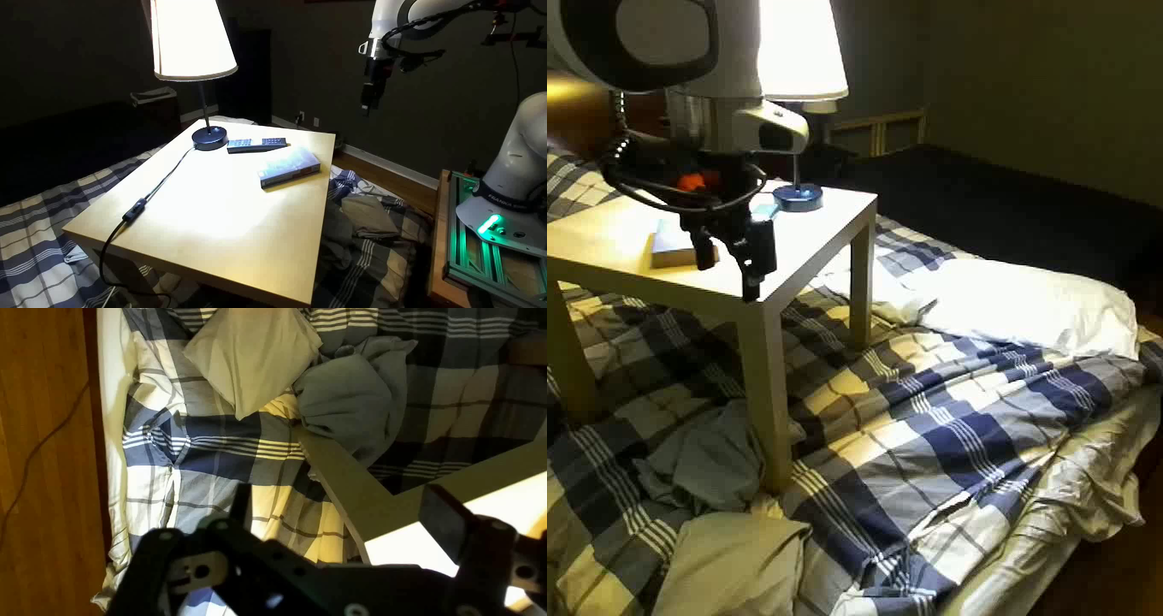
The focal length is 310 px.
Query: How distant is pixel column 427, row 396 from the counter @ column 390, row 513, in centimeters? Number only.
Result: 44.7
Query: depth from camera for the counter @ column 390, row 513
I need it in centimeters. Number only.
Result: 28.6
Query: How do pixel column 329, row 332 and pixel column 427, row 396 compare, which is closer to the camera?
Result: pixel column 329, row 332
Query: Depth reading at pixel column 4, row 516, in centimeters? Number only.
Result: 120.3
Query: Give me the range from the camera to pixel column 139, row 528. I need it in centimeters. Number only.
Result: 68.5
